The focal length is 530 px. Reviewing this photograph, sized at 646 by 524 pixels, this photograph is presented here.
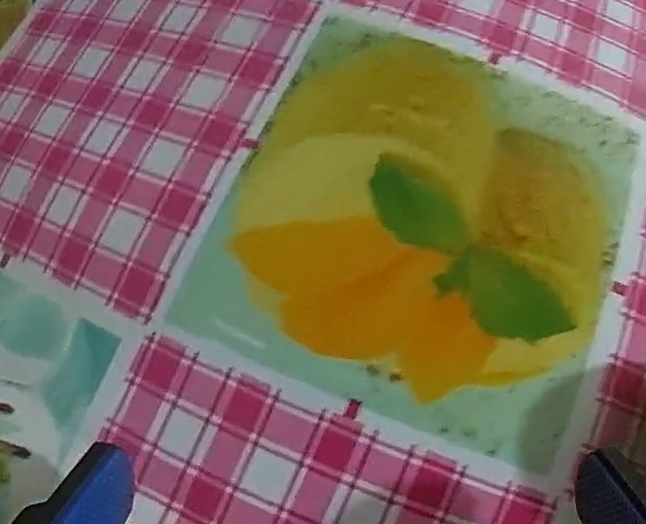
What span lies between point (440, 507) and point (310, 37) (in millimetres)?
151

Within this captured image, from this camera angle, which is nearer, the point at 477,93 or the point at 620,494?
the point at 620,494

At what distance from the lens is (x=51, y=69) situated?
0.589 feet

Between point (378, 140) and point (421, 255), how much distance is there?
0.126 feet

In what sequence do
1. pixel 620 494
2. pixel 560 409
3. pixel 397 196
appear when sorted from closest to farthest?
pixel 620 494, pixel 560 409, pixel 397 196

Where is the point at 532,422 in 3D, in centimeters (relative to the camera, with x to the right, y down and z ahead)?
(5.6, 4.3, 13.0)

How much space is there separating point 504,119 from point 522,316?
0.063m

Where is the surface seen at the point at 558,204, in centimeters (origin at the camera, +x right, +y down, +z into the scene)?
(7.0, -1.8, 14.7)

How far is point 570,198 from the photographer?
5.81 inches

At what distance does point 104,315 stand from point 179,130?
0.207 feet

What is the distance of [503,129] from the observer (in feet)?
0.511

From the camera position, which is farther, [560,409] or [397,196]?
[397,196]

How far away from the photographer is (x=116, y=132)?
0.167m

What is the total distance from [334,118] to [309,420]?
0.090m

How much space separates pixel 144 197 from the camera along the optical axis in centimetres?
15.8

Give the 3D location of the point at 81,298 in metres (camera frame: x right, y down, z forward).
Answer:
(-0.074, 0.010, 0.150)

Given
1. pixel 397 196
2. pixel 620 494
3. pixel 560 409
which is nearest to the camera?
pixel 620 494

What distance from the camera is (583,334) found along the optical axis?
136 mm

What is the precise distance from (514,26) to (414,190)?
7.7cm

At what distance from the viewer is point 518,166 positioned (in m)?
0.152

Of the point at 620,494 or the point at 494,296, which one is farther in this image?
the point at 494,296

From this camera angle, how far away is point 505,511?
0.402ft

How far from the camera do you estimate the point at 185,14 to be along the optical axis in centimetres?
17.9
